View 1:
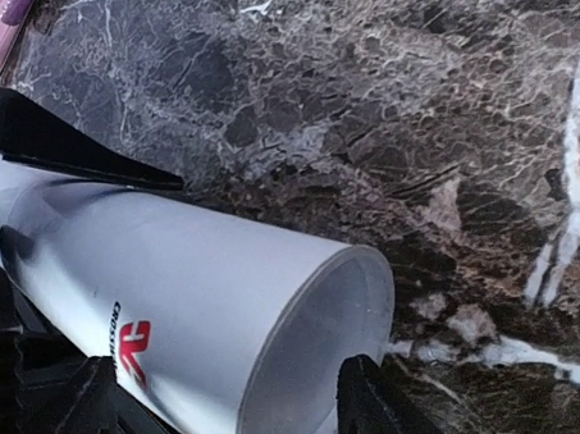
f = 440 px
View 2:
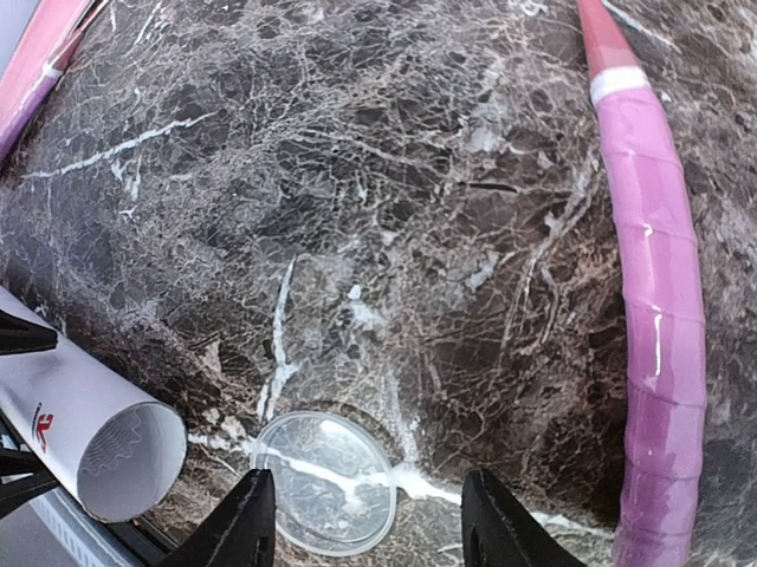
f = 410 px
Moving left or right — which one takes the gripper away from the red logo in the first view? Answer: right
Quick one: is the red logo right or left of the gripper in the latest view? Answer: left
